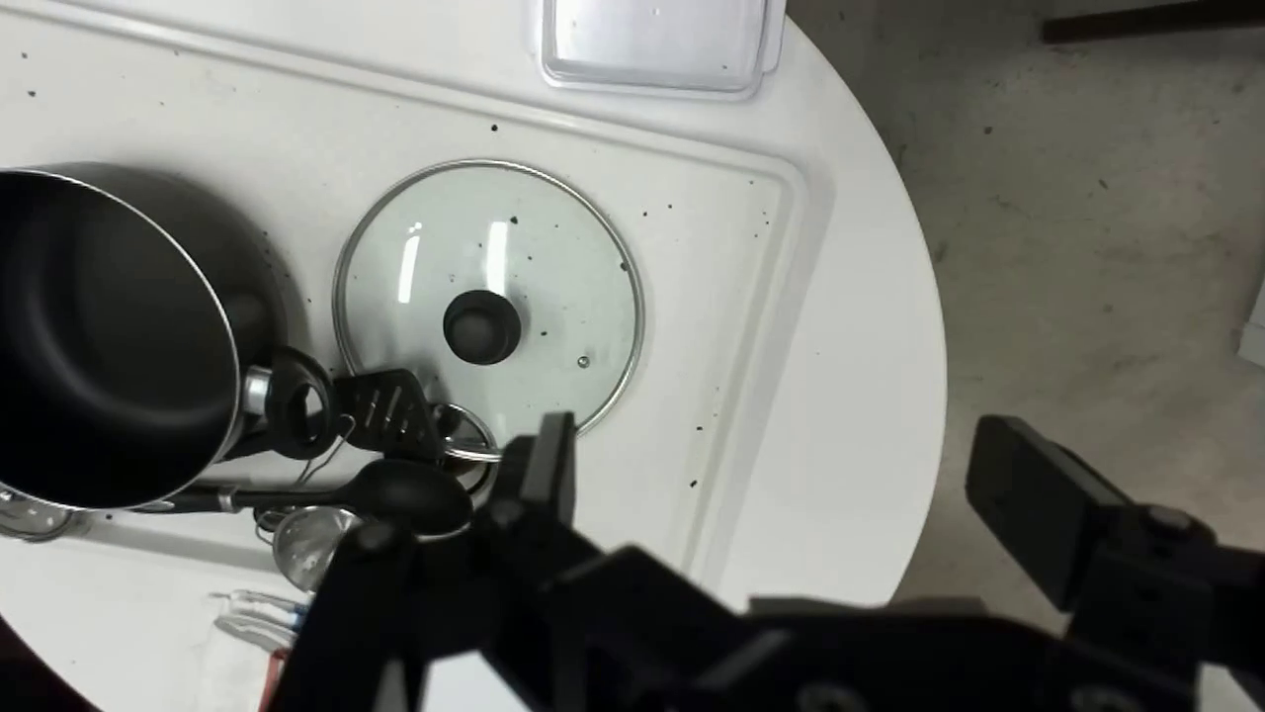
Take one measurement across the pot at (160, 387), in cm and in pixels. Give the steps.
Actual size ≈ 23.0 cm
Edges: (168, 176), (168, 494)
Size in the image = 494 − 176 = 318 px
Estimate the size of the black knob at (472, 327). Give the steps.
Actual size ≈ 5.7 cm
Edges: (444, 327), (521, 327)
Size in the image = 521 − 444 = 77 px
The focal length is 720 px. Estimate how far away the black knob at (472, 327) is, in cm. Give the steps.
Depth = focal length × actual size ÷ size in the image = 720 × 5.7 ÷ 77 = 53.3 cm
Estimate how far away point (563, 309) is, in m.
0.578
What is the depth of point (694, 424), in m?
0.608
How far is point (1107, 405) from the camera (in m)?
1.408
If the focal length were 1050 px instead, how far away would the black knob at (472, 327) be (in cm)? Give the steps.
Depth = focal length × actual size ÷ size in the image = 1050 × 5.7 ÷ 77 = 77.7 cm
